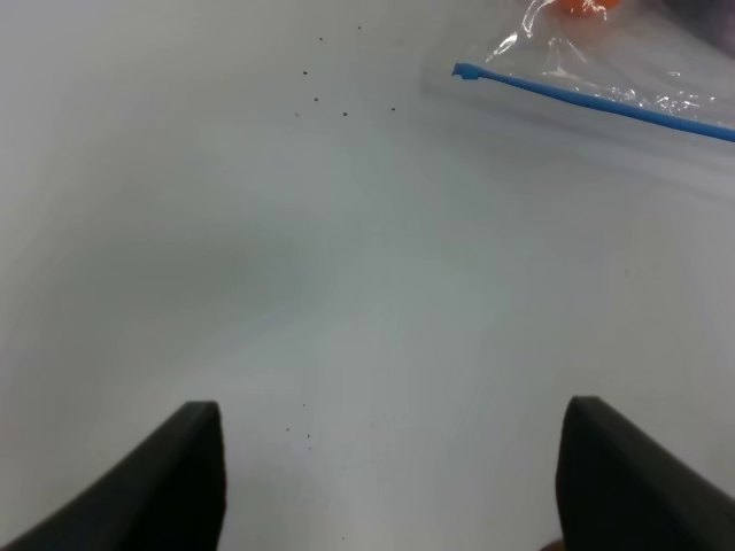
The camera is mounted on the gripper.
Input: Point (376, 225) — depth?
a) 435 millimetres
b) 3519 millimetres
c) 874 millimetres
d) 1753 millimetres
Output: a
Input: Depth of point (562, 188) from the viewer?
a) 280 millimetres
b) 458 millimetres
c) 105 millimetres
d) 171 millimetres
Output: b
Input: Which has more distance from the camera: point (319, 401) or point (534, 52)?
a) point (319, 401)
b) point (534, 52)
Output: b
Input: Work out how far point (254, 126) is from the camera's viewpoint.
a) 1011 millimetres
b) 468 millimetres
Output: b
